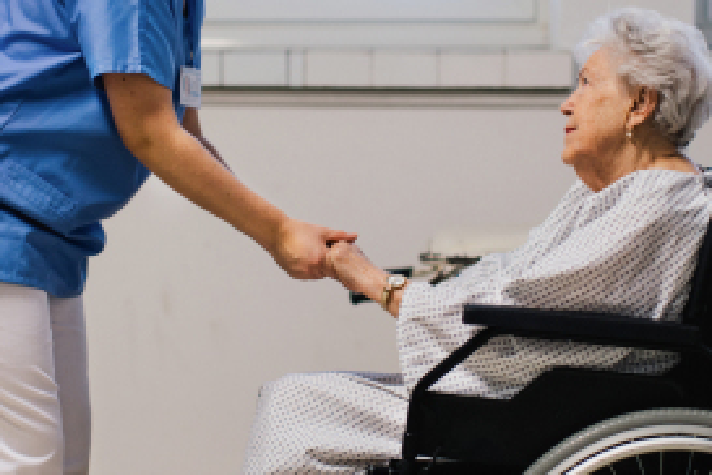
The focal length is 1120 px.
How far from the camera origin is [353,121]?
2.56m

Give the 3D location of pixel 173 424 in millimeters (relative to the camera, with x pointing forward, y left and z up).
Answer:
(2634, 419, -425)

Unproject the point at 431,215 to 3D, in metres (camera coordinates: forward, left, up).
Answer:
(2.59, -0.17, 0.05)

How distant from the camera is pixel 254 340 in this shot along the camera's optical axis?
103 inches

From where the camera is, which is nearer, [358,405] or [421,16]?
[358,405]

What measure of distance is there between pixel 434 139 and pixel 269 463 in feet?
3.86

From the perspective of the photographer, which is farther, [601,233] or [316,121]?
[316,121]

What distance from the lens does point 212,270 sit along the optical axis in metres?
2.60

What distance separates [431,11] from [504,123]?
0.37 meters

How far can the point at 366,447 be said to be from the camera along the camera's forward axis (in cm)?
154

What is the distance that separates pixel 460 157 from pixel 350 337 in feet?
1.59

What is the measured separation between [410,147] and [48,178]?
118 cm

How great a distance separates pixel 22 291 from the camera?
155 cm

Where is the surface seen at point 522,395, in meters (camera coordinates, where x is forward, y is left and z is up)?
(1.45, -0.21, -0.20)

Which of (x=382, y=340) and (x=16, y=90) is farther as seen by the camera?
(x=382, y=340)

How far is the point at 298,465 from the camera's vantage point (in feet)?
5.06

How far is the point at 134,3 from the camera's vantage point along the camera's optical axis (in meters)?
1.44

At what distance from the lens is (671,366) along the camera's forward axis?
152 cm

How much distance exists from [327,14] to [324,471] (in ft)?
4.77

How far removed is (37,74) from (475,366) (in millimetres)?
700

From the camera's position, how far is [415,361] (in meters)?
1.52
